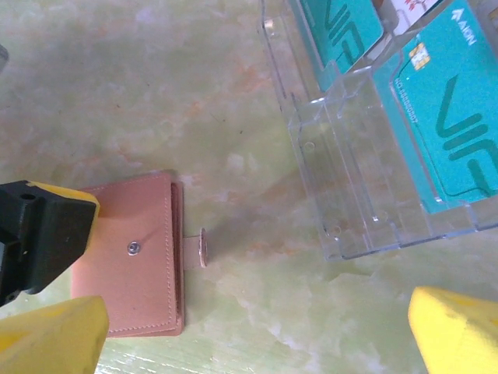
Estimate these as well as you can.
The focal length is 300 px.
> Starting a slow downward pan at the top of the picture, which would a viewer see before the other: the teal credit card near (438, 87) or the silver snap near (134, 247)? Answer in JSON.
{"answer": "the teal credit card"}
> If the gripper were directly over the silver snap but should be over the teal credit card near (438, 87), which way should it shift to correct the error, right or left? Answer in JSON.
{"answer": "right"}
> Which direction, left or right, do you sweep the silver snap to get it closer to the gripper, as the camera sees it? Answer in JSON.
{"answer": "right"}
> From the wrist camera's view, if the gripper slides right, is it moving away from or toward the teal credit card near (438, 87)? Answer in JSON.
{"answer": "toward"}
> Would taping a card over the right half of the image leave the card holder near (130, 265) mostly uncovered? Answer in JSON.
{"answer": "yes"}
